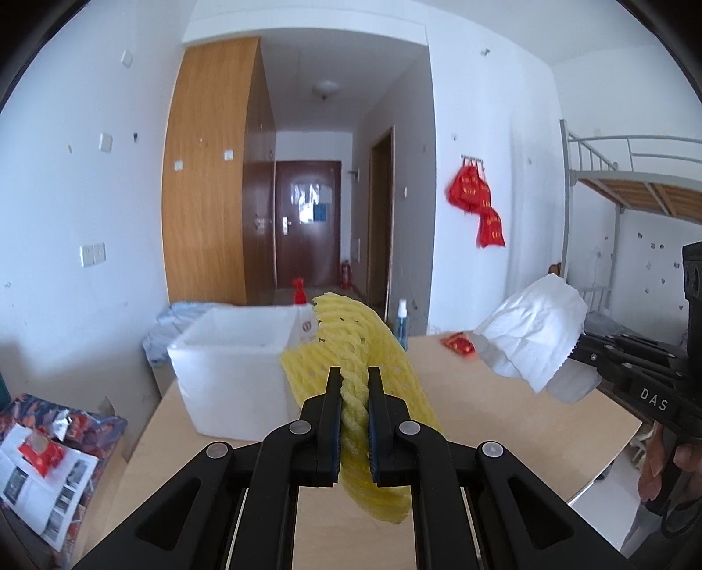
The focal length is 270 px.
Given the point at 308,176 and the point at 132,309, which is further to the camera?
the point at 308,176

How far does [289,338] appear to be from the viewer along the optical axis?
1.190 ft

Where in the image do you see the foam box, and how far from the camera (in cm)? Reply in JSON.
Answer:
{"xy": [237, 373], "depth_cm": 31.9}

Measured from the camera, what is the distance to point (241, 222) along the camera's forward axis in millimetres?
1560

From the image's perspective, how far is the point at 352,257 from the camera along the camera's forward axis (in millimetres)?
4137

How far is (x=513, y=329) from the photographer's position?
14.1 centimetres

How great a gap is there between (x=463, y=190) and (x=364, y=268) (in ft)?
6.665

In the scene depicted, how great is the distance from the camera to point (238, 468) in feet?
0.202

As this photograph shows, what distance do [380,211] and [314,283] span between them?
175.0 centimetres

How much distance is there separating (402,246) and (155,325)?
78.91 inches

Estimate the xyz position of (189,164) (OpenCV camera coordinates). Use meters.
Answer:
(-1.065, -0.917, 1.346)

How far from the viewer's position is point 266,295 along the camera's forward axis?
9.386 feet

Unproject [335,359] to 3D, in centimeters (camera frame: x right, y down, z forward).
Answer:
(-0.7, 2.2, 10.8)

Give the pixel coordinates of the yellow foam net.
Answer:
(356,351)

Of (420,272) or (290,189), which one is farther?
(290,189)

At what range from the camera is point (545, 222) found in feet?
6.324

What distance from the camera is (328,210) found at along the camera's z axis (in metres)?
4.032

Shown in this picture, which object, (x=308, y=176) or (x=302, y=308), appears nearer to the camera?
(x=302, y=308)

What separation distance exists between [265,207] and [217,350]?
2892mm
